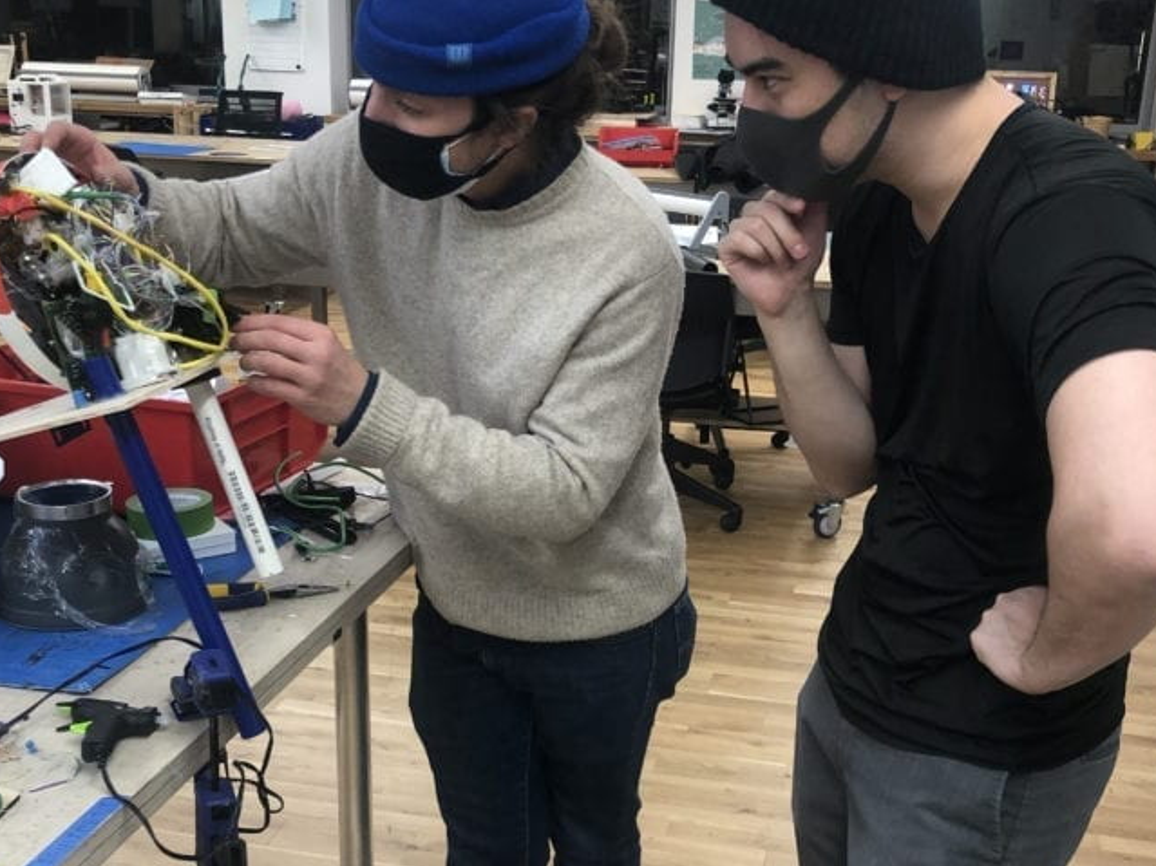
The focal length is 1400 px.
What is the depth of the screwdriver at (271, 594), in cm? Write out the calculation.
Opposite edges: (212, 600), (338, 587)
Actual size across the line of sight ≈ 13.2 cm
Apparent size = √((338 − 212)² + (600 − 587)²) = 127 px
Distance from the camera = focal length × actual size / apparent size = 1400 × 13.2 / 127 = 145.5 cm
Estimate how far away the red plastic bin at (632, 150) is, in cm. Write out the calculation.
Opposite edges: (594, 146), (679, 146)
Actual size across the line of sight ≈ 35.1 cm
Apparent size = 679 − 594 = 85 px
Distance from the camera = focal length × actual size / apparent size = 1400 × 35.1 / 85 = 578.1 cm
